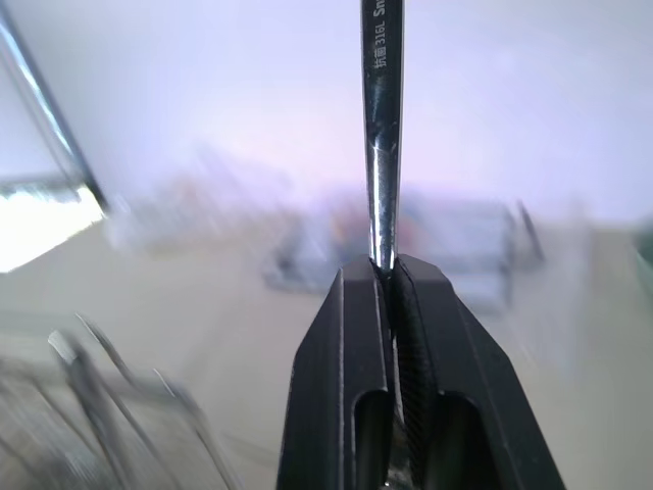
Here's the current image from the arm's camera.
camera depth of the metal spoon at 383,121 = 3 in
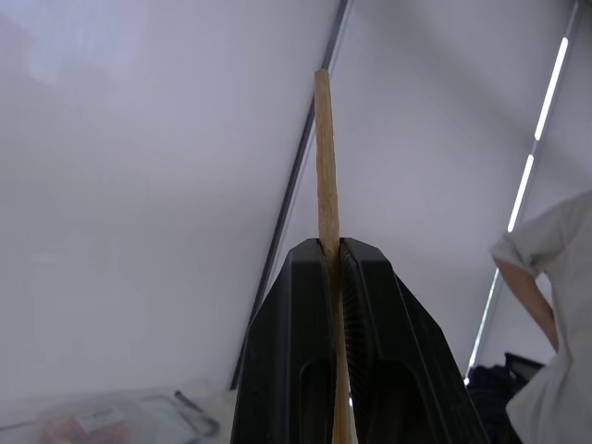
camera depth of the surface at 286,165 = 32 in
